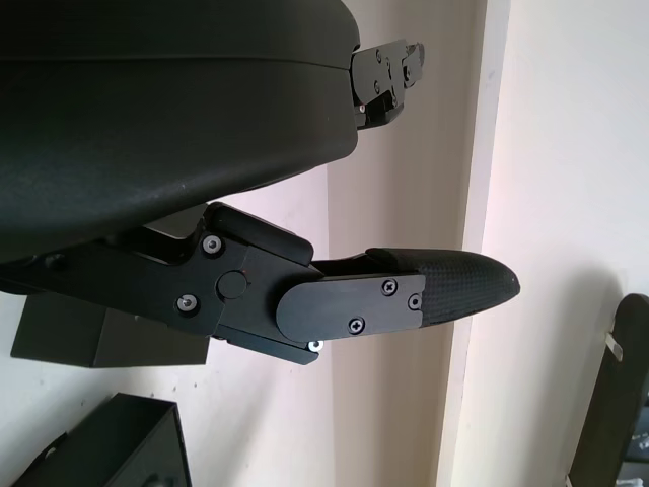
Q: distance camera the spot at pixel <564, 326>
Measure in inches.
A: 24.4 in
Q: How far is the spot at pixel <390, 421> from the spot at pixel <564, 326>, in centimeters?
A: 33.8 cm
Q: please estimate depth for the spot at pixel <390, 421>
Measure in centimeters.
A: 72.2 cm
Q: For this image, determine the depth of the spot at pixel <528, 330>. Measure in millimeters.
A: 628 mm
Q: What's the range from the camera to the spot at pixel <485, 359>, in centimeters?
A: 65.1 cm
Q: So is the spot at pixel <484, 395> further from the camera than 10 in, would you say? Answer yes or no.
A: Yes
